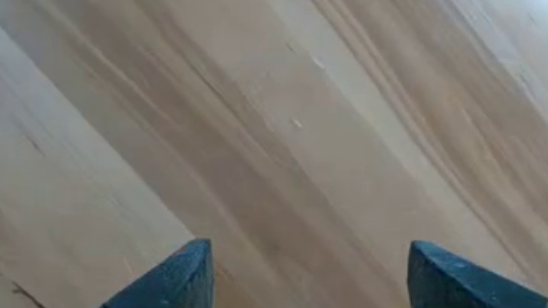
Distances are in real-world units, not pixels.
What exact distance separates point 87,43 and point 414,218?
0.506ft

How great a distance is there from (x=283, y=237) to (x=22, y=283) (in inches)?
3.87

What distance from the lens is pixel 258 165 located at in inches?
8.26

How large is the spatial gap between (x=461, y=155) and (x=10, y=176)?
7.50 inches

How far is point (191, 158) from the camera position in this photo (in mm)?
202

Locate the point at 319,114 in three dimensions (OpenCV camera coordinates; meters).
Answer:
(0.020, -0.017, 0.221)

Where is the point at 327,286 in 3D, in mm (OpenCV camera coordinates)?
(22, 55, 212)

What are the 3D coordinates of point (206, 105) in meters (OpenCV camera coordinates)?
(-0.027, -0.019, 0.206)

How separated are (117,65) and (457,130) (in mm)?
153

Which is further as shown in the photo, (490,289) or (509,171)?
(509,171)

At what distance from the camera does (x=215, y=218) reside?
0.663 feet

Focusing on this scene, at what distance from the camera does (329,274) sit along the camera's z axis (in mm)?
213

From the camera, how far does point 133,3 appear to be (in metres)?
0.20

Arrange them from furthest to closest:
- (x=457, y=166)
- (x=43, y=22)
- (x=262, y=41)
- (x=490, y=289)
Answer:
(x=457, y=166), (x=262, y=41), (x=43, y=22), (x=490, y=289)

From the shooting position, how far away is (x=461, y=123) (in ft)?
0.79

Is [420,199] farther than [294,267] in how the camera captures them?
Yes

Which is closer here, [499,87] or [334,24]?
[334,24]

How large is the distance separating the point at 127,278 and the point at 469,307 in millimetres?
141

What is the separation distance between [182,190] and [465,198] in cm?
12.9

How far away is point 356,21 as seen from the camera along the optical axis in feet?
0.76

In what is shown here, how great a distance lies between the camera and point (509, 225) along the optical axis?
0.24m

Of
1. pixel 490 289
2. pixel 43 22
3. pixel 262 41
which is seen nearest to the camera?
pixel 490 289

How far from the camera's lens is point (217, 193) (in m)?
0.20
